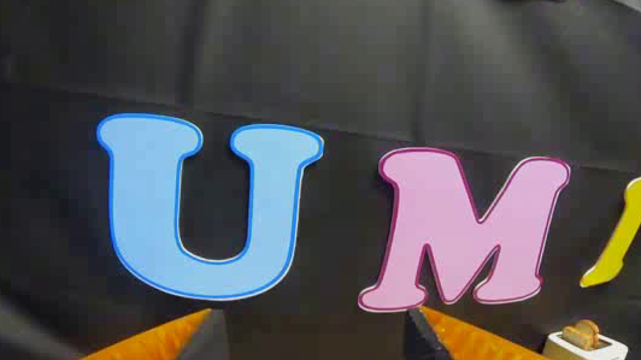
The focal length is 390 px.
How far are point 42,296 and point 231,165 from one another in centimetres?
46.3

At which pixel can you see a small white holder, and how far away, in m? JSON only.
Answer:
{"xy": [584, 349], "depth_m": 0.592}

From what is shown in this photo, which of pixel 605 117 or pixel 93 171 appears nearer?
pixel 93 171

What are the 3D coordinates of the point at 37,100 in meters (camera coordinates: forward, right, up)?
(0.478, -0.449, 0.128)

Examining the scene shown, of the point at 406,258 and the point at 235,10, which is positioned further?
the point at 406,258

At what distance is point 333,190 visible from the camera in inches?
21.99

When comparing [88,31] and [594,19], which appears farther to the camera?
[594,19]

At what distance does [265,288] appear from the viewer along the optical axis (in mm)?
568

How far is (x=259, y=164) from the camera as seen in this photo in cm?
54.0

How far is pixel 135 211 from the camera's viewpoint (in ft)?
1.73

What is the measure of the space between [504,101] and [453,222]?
0.767ft

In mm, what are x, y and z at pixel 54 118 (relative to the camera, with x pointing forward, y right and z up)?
(487, -413, 96)

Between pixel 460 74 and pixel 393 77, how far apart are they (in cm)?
11.2

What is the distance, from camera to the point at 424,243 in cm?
58.2

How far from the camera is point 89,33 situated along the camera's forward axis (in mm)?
478

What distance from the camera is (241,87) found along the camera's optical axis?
523 mm

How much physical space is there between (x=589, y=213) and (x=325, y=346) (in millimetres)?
549

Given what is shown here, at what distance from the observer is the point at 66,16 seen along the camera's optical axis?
46.8 centimetres
